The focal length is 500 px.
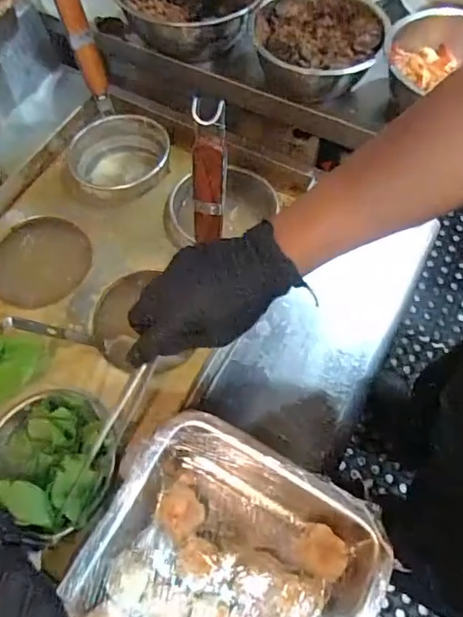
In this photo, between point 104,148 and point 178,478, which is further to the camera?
point 104,148

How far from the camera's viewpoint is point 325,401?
1.798 feet

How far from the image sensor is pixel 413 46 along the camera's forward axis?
2.051 feet

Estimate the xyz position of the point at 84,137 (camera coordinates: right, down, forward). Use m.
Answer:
(-0.201, -0.236, 0.667)

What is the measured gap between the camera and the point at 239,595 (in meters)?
0.440

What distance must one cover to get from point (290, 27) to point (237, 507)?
550 mm

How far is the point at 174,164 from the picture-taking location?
66.3 cm

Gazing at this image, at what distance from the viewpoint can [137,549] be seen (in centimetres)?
45.2

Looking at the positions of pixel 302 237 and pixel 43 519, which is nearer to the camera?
pixel 302 237

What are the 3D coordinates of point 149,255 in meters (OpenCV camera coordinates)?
(-0.100, -0.066, 0.605)

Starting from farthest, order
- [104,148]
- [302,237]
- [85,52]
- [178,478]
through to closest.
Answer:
[104,148] > [85,52] > [178,478] > [302,237]

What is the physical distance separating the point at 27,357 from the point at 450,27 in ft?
2.069

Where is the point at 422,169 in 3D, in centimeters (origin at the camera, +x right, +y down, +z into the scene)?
(13.1, -9.6, 34.6)

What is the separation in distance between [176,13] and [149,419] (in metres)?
0.535

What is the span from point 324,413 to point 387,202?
26.0cm

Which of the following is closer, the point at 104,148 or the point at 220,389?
the point at 220,389

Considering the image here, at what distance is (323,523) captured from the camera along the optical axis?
0.478m

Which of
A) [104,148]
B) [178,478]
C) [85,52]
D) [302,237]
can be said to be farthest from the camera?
[104,148]

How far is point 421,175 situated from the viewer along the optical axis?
0.348 metres

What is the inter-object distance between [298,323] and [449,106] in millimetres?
295

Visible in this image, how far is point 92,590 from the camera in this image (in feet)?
1.402

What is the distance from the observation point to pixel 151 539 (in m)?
0.459

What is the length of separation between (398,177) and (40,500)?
1.260 ft
